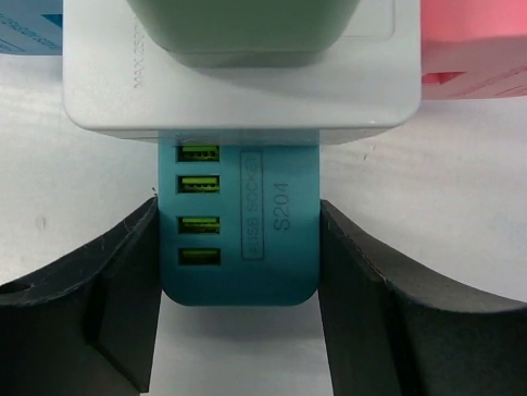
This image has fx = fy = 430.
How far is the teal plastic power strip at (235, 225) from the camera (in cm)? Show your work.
Real size: about 4.7 cm
Edges: (161, 225), (318, 225)
Apparent size = 318 - 161 = 157 px
Depth = focal length * real size / apparent size = 430 * 4.7 / 157 = 12.9 cm
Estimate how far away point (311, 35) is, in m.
0.068
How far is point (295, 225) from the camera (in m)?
0.125
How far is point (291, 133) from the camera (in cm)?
9.4
